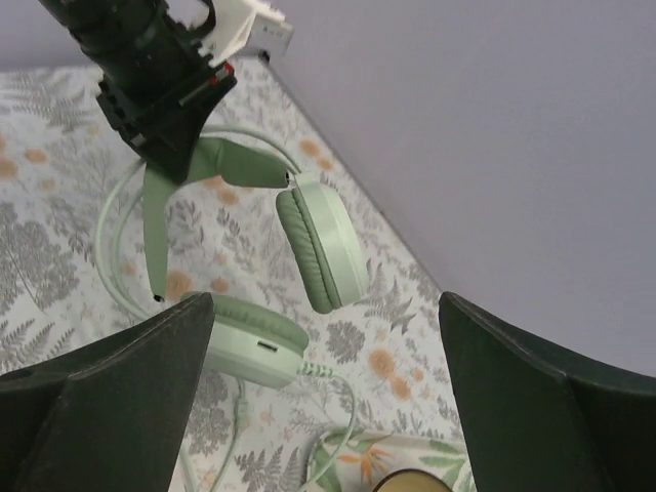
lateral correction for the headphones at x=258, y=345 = left
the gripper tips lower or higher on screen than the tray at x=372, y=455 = higher
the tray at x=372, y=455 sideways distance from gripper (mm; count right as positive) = 53
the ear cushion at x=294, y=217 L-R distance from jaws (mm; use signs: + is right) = -23
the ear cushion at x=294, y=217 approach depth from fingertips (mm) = 120
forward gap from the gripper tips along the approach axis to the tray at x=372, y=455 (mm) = 37
